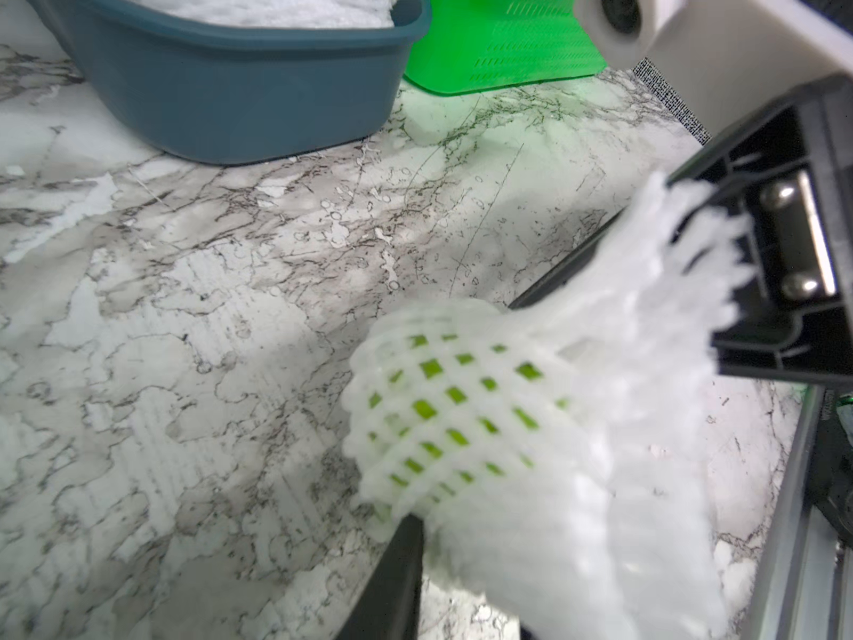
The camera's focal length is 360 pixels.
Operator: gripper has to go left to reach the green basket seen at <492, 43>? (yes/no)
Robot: no
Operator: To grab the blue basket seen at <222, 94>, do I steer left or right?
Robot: left
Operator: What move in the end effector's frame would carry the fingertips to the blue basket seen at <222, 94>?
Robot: 3.6 inches left / 4.0 inches up / 3.9 inches forward
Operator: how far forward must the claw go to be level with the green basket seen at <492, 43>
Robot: 9.1 inches
